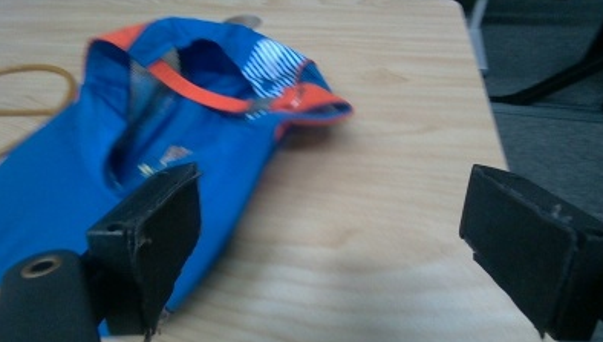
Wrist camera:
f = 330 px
Which has the lower depth value, the point at (133, 296) or the point at (316, 144)? Answer: Comparing the point at (133, 296) with the point at (316, 144), the nearer to the camera is the point at (133, 296).
Estimate, in the real 3D scene, the distance from the point at (190, 299) to the point at (264, 94). Answer in meters. Answer: The Euclidean distance from the point at (190, 299) to the point at (264, 94) measures 0.159 m.
Let me know the depth of the point at (297, 200). Answer in meters. Answer: The distance between the lens and the point at (297, 200) is 0.209 m.
Estimate the camera's range to the point at (3, 68). Answer in meters. Answer: In camera coordinates, the point at (3, 68) has a depth of 0.346 m.
What's the distance from my viewpoint to the point at (189, 310)? Answer in meters. Answer: In this image, the depth of the point at (189, 310) is roughly 0.166 m.
